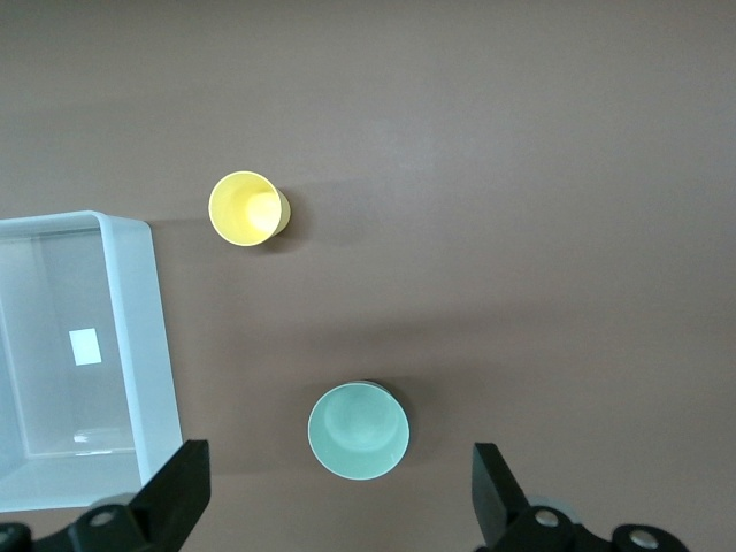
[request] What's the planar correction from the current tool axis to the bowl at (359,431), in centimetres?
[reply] 0.6 cm to the left, 16.6 cm down
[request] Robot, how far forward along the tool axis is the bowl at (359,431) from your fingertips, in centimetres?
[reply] 39.4 cm
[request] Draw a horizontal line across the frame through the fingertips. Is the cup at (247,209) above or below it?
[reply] above
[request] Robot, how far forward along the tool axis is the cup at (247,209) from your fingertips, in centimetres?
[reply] 38.2 cm
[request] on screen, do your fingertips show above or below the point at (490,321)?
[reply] below
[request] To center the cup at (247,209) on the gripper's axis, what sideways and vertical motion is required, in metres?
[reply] 0.139 m to the left, 0.115 m up
